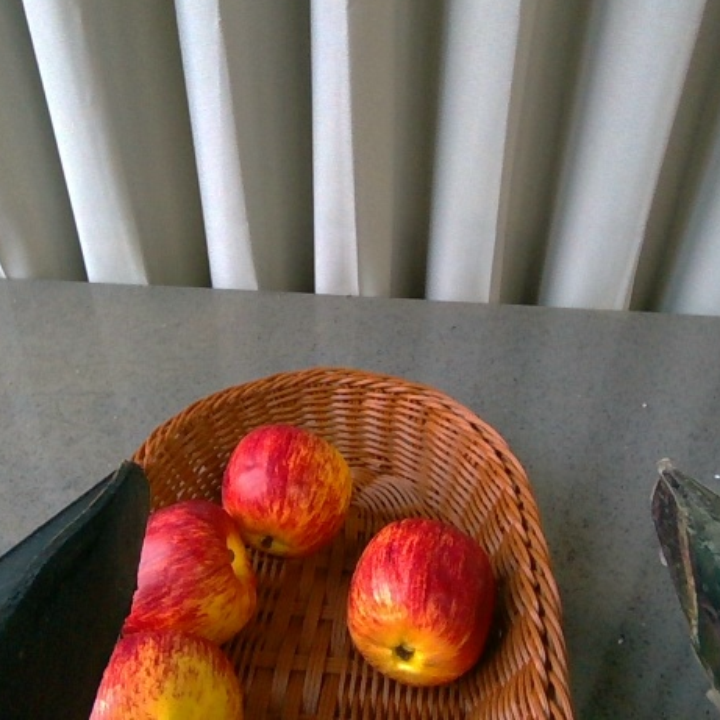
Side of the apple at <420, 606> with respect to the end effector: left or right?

For the apple at <420, 606>, it's right.

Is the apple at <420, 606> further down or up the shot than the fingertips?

The apple at <420, 606> is further down in the shot.

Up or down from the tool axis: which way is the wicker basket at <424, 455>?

Go down.

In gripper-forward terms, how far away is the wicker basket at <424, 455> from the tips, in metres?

Estimated 0.250 metres.

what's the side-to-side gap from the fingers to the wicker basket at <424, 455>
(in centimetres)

Around 4.9 centimetres right.

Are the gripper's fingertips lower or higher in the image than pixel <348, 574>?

The gripper's fingertips are higher in the image.

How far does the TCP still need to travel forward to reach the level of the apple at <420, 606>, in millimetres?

About 103 millimetres along the axis.

